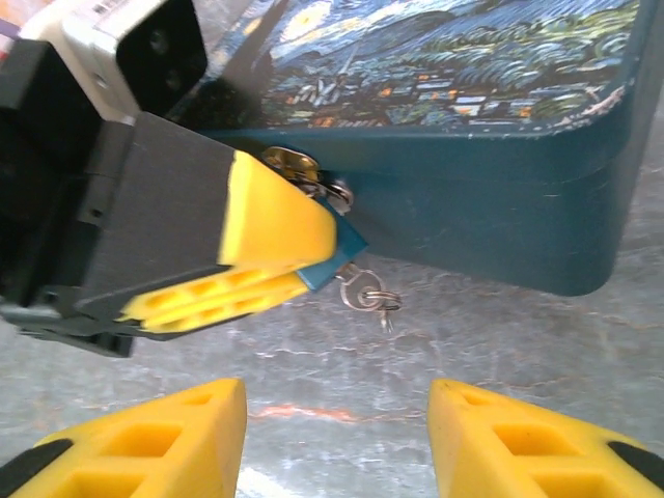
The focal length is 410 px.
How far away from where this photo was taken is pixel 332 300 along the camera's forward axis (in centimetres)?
22.1

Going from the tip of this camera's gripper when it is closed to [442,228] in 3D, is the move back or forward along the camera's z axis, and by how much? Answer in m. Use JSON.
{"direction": "forward", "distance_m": 0.031}

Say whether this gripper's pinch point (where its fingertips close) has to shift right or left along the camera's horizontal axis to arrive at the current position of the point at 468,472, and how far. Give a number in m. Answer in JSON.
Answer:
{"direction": "right", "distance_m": 0.022}

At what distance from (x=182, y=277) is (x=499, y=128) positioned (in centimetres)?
8.0

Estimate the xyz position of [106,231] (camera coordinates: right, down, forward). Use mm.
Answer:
(-58, -3, 102)

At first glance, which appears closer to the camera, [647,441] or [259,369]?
[647,441]

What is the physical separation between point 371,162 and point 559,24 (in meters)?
0.05

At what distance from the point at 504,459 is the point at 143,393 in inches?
9.93

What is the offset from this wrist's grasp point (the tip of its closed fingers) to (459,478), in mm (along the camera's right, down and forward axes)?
(22, 7, -20)

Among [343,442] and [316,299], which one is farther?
[316,299]

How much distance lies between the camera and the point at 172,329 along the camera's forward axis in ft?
0.43

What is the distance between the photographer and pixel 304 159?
0.12 meters

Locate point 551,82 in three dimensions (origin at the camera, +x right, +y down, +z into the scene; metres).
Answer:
(0.044, -0.033, 0.082)

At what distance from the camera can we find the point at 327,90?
0.405 feet

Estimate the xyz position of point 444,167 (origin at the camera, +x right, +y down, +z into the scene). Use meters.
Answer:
(0.026, -0.019, 0.097)

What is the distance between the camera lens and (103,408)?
266 millimetres

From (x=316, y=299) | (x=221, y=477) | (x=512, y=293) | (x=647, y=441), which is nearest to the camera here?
(x=221, y=477)

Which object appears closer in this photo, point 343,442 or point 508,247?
point 508,247

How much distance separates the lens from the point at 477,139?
85 mm

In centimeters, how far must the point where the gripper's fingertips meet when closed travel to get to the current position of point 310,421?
12.4

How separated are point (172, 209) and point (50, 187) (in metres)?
0.04

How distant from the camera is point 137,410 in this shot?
0.07 metres

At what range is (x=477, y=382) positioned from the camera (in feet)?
0.59

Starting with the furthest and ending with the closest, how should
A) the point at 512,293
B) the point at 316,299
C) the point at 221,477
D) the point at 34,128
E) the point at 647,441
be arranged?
the point at 316,299
the point at 512,293
the point at 647,441
the point at 34,128
the point at 221,477

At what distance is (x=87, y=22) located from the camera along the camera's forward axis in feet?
0.42

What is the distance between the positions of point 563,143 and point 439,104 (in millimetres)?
31

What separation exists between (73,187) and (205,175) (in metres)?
0.04
